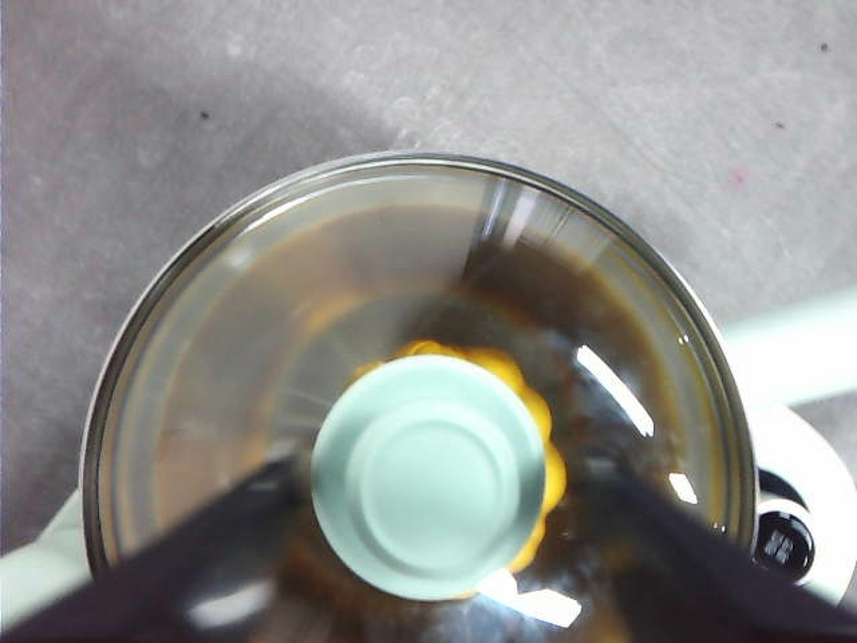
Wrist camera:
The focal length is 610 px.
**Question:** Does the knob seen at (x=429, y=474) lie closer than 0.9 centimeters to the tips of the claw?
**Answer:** No.

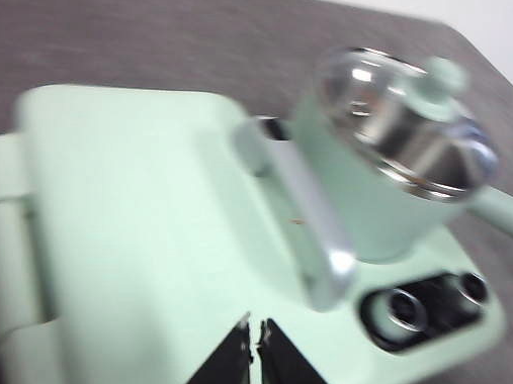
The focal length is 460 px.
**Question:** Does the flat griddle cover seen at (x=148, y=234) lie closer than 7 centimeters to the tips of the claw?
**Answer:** No.

